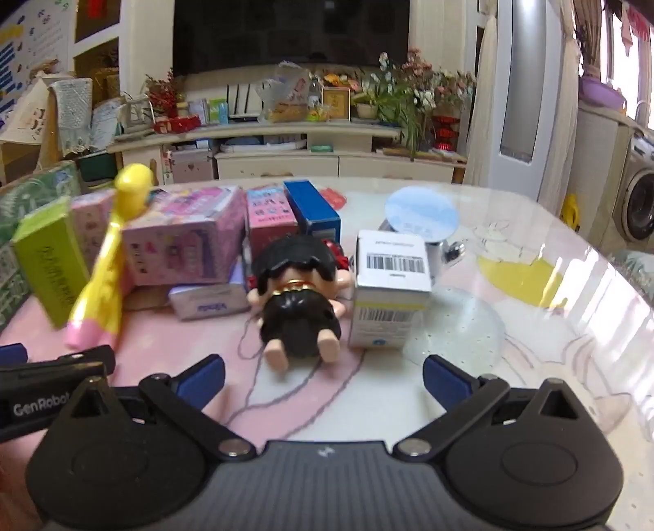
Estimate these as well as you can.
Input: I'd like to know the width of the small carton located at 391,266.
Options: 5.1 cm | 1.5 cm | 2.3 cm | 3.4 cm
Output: 3.4 cm
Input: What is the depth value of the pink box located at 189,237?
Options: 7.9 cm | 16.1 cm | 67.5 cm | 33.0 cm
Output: 16.1 cm
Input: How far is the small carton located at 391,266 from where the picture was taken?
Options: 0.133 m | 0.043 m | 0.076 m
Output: 0.133 m
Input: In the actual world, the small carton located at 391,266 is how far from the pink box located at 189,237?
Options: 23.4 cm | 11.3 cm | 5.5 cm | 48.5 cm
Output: 11.3 cm
